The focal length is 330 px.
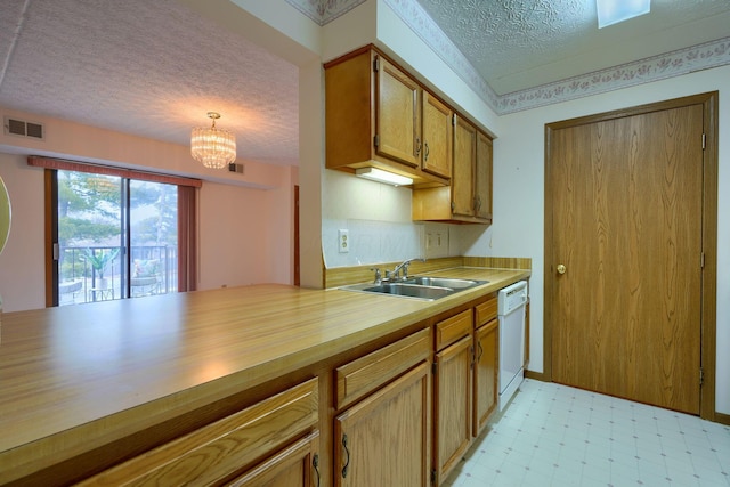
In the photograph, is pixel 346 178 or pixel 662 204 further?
pixel 662 204

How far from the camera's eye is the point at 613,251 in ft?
7.61

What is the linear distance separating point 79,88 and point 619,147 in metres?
3.99

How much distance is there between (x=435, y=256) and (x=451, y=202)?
1.97 ft

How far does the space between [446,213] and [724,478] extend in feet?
5.97

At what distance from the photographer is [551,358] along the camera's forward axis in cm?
254

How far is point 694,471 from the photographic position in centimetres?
157

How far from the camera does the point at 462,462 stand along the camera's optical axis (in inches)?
64.9

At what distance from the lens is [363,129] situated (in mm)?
1485

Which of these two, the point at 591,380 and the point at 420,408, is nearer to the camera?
the point at 420,408

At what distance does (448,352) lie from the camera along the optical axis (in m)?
1.39

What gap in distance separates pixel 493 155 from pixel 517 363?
1665 mm

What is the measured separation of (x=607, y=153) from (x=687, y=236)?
72 cm

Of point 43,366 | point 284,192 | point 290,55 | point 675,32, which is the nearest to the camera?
point 43,366

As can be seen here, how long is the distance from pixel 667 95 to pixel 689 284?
122cm

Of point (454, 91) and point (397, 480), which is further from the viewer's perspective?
point (454, 91)

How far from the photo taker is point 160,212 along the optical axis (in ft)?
14.8

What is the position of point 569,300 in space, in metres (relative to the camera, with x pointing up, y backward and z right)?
(-0.43, -2.48, 1.54)

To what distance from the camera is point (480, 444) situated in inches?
70.4

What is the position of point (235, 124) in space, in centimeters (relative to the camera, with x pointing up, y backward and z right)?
(122, -341, -133)

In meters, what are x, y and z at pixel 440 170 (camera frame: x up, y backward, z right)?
(0.44, -2.01, 0.46)

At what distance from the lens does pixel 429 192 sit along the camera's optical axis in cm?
228

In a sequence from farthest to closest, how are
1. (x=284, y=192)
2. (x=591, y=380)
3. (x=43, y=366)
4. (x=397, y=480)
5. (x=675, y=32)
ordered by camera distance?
(x=284, y=192), (x=591, y=380), (x=675, y=32), (x=397, y=480), (x=43, y=366)
